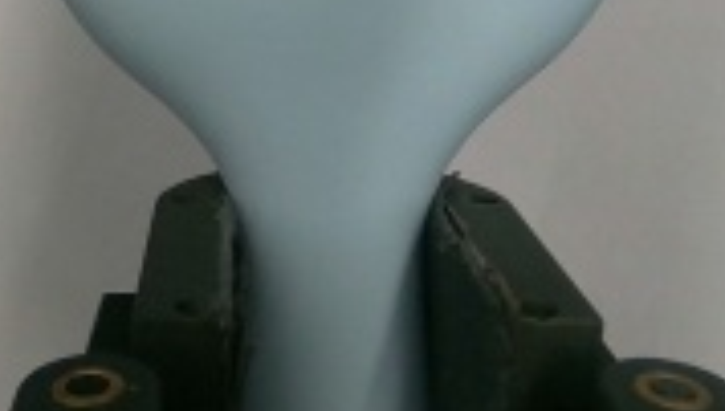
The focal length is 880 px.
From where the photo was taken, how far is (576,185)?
0.21 metres

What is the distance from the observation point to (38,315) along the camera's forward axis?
21.4 cm

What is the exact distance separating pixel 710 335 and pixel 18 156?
17.2cm

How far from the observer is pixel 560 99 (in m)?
0.22

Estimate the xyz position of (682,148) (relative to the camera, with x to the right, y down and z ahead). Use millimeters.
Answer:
(72, -13, 214)

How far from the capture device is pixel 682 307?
0.21 meters

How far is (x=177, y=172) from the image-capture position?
22.0 cm

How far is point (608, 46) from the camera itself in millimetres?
221

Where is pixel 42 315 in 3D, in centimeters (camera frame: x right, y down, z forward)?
(-8.1, 2.8, 21.4)

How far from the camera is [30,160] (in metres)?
0.22

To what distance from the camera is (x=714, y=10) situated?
0.22m

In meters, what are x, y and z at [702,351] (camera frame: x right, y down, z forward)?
(0.073, 0.032, 0.204)

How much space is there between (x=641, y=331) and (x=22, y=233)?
0.15m

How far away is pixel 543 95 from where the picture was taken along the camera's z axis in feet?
0.72
